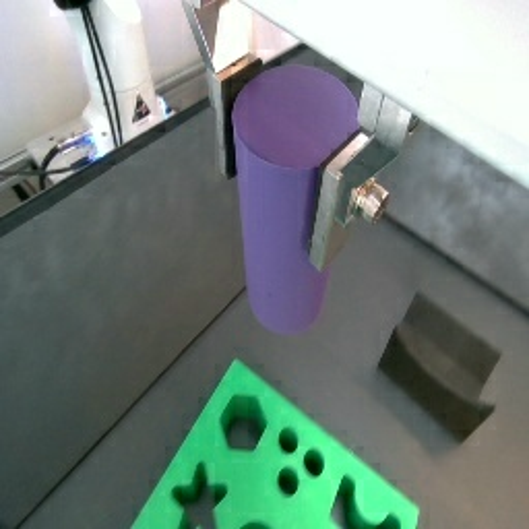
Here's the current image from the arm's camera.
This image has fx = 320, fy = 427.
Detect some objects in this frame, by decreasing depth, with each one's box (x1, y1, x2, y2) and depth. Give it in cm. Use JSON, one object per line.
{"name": "dark gray curved block", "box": [378, 293, 500, 440], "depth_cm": 45.7}
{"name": "green shape sorting board", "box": [132, 360, 419, 529], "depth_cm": 34.0}

